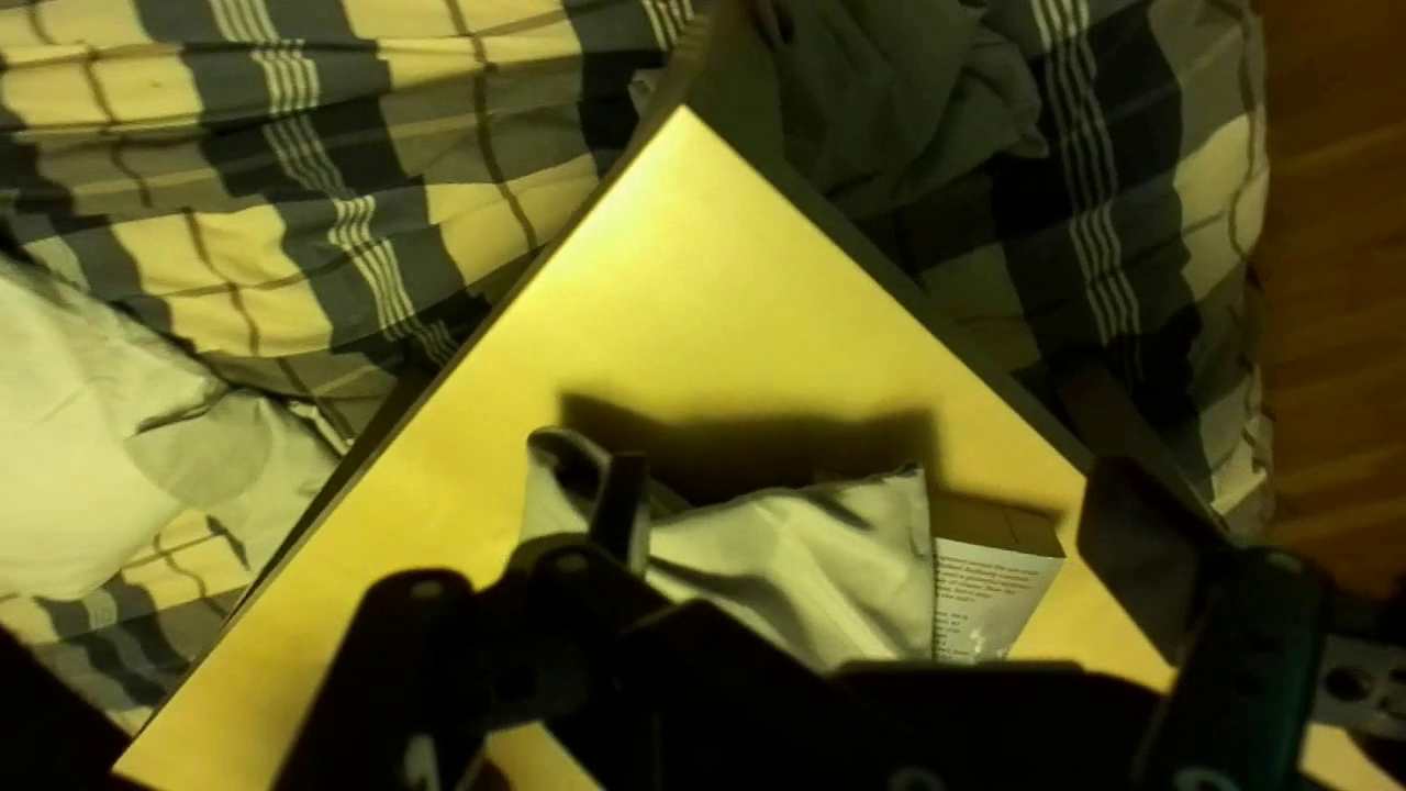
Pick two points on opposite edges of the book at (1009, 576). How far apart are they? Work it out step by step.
True span ≈ 4.8 cm
Opposite edges: (935, 578), (1054, 575)
Span in pixels = √((1054 - 935)² + (578 - 575)²) = 119 px
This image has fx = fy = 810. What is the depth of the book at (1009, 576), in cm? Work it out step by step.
Depth = focal length × true span / span in pixels = 810 × 4.8 / 119 = 32.7 cm
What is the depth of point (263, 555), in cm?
92.2
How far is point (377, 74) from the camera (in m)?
0.63
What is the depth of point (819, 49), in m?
0.51
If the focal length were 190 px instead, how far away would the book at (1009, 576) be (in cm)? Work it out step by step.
Depth = focal length × true span / span in pixels = 190 × 4.8 / 119 = 7.7 cm
